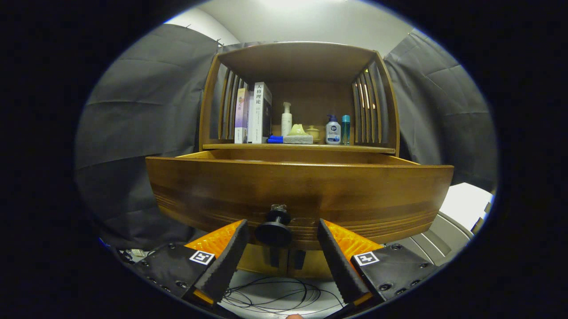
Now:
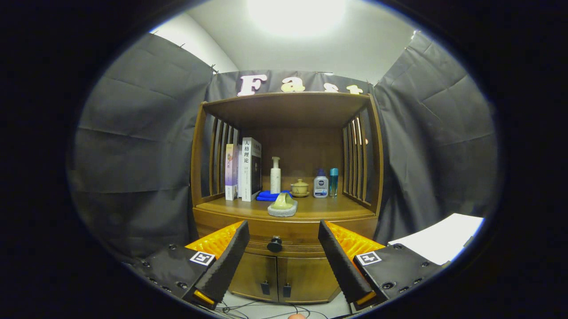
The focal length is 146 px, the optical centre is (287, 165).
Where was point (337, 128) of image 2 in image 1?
[346, 83]
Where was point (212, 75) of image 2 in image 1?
[218, 47]
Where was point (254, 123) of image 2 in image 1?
[265, 76]
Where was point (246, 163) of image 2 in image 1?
[258, 104]
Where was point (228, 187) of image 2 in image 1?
[238, 129]
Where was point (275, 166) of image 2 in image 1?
[286, 112]
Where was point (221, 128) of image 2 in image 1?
[232, 77]
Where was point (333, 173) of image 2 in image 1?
[345, 120]
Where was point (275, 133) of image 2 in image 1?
[285, 85]
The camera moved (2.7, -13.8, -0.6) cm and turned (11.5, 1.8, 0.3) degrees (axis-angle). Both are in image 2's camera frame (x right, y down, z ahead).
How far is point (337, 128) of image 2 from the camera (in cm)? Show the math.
In image 1: (346, 83)
Lens distortion: too large to triangulate
Depth: about 68.1 cm
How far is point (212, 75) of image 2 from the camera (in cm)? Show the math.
In image 1: (218, 47)
Lens distortion: too large to triangulate
Depth: about 116.3 cm
